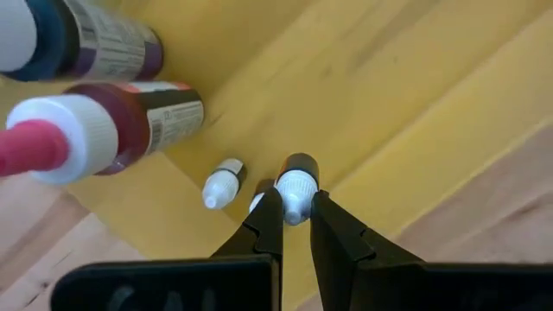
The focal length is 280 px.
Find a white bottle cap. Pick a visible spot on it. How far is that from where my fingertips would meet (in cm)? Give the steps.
Where the fingertips would meet: at (304, 207), depth ≈ 11.0 cm
White bottle cap: at (72, 111), depth ≈ 8.2 cm
Ahead = object depth − fingertip depth = 8.2 − 11.0 = -2.8 cm
Right of the fingertips ≈ -7.1 cm
Down from the fingertips ≈ -3.3 cm
Distance = √(ahead² + right² + down²) = √((-2.8)² + (-7.1)² + (-3.3)²) = 8.3 cm
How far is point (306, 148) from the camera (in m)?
0.18
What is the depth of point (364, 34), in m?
0.16
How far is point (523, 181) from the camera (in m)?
0.17
